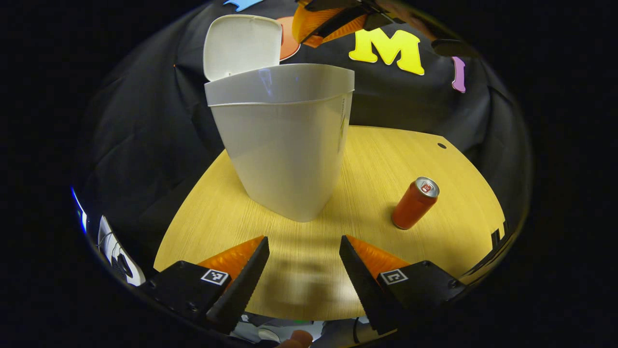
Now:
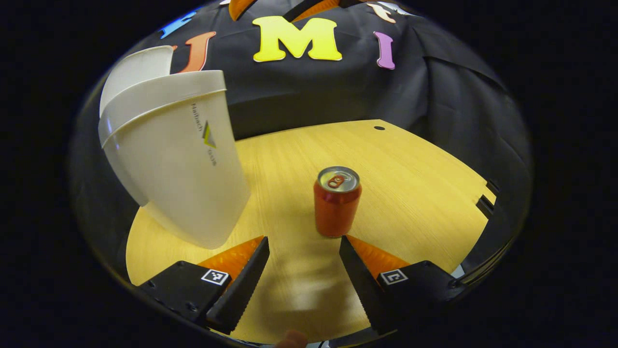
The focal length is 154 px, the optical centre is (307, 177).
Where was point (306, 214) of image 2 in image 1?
[384, 206]
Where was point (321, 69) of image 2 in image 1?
[405, 79]
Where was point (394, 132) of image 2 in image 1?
[452, 152]
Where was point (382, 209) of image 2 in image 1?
[434, 215]
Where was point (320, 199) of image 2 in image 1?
[411, 197]
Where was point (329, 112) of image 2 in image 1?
[403, 119]
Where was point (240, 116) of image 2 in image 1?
hidden
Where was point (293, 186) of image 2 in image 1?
[374, 180]
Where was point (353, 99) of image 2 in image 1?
[425, 113]
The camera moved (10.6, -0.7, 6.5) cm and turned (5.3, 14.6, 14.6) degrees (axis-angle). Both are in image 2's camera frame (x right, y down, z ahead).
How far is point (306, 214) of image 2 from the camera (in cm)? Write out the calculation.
Same point in image 1: (384, 206)
Lens distortion: too large to triangulate
Depth ≈ 26.5 cm
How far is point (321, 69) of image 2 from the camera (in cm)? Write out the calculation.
Same point in image 1: (405, 79)
Lens distortion: too large to triangulate
Depth ≈ 44.6 cm
